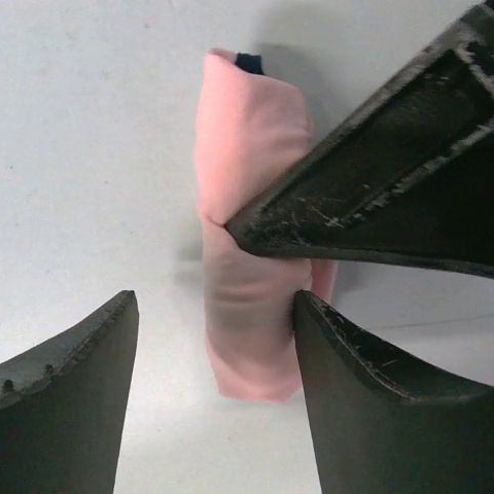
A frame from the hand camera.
Along the tool's pointing axis, how far past the tip is the pink cloth at column 253, row 124? I need it in centimeters. Number only.

3.7

left shift needed to align gripper with the pink cloth at column 253, row 124?

no

